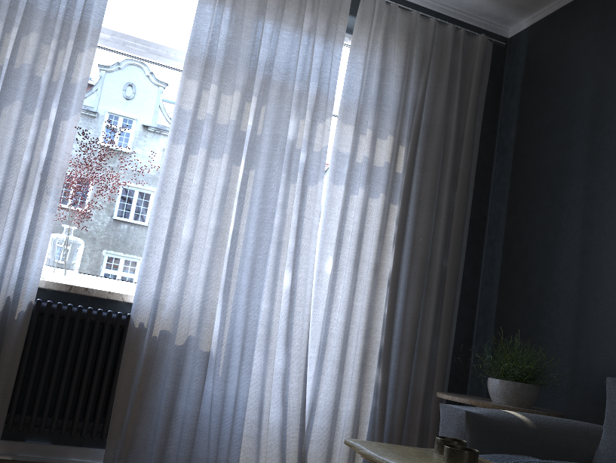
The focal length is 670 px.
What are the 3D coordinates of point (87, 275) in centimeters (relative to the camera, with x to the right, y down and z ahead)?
(-116, 23, 356)

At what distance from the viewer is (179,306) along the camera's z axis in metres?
3.32

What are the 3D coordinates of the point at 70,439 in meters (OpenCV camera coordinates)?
(-1.15, 1.01, 3.29)

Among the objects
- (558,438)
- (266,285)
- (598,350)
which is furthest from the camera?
(266,285)

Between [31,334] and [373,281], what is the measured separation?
5.77 feet

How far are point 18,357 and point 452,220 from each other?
7.90ft

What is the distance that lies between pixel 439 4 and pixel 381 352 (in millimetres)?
2239

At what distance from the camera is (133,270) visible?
12.1 feet

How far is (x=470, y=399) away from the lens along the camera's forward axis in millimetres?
2976

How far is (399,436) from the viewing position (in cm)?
365

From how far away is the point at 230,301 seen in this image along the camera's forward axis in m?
3.39

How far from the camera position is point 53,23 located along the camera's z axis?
324 cm

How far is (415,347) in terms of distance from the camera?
12.3 ft

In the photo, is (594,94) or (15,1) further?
(594,94)

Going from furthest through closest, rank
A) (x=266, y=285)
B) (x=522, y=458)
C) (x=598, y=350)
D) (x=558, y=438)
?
(x=266, y=285), (x=598, y=350), (x=558, y=438), (x=522, y=458)

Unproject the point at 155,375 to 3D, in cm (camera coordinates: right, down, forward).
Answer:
(-74, 70, 329)

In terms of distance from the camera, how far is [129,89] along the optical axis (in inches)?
148

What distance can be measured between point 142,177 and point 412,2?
2.01m

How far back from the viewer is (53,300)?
131 inches

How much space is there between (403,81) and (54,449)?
8.87 ft

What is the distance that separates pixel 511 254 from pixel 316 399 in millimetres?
1448

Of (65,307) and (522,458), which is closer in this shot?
(522,458)
